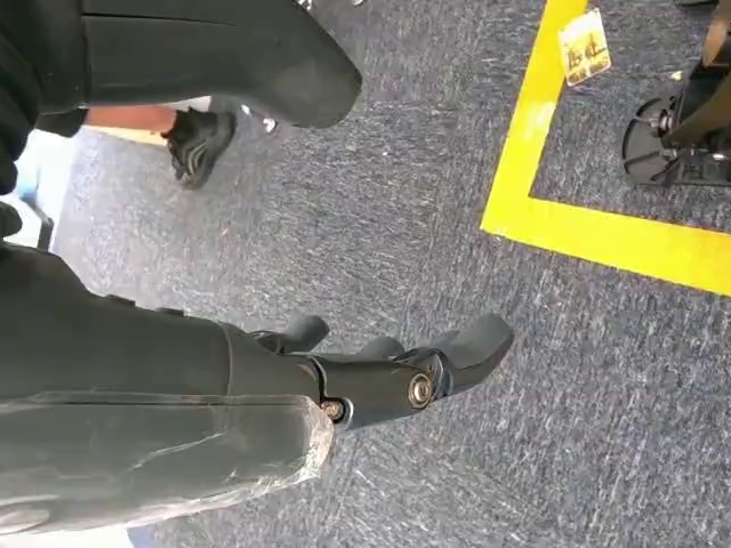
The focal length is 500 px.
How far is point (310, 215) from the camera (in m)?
1.051
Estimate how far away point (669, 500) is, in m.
0.521
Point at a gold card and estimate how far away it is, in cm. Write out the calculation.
Location: (586, 59)
Endpoints: (562, 52), (606, 42)
Apparent size = √((606 - 562)² + (52 - 42)²) = 45 px
True size ≈ 5.6 cm
Distance from the camera = focal length × true size / apparent size = 500 × 5.6 / 45 = 62.2 cm
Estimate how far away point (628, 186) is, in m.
0.592
